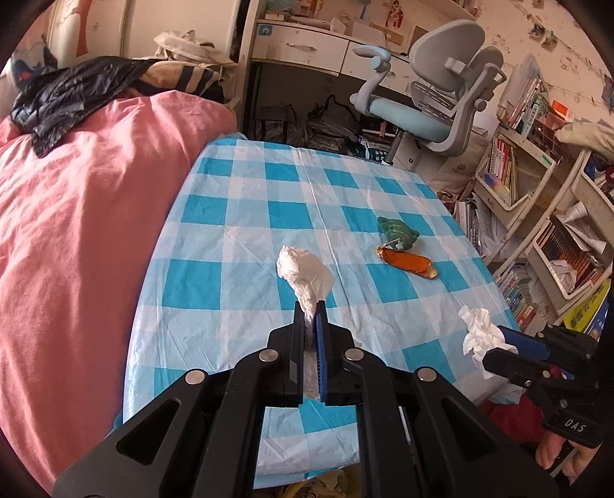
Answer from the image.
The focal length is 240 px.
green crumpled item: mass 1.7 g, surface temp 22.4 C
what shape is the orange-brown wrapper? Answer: It's long and narrow, roughly like a flattened tube.
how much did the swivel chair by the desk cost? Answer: Can't tell, the photo doesn't show what the chair cost.
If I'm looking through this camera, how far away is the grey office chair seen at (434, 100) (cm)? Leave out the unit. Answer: 57.5
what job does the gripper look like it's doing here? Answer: It looks like it's picking up crumpled tissues and wrappers from a checked sheet.
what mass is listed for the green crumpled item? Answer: Its listed mass is 1.7 g.
